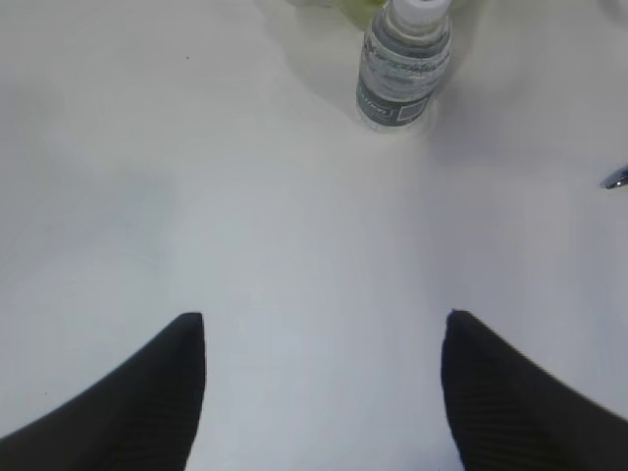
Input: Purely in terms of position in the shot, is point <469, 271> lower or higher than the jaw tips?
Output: Higher.
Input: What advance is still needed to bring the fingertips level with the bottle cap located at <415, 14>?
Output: Approximately 18.8 cm.
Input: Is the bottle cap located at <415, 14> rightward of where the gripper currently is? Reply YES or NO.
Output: YES.
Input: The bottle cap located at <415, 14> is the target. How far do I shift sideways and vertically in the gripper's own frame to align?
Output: Right by 5.1 cm / up by 8.3 cm.
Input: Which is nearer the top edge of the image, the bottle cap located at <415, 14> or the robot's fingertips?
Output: The bottle cap located at <415, 14>.
